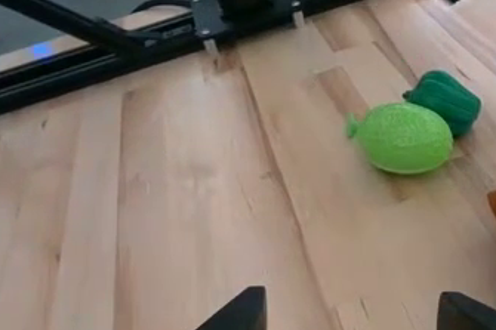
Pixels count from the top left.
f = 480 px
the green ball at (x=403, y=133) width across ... 4.9 centimetres.
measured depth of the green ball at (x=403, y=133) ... 33.1 centimetres.
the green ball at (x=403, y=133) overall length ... 6.9 centimetres.
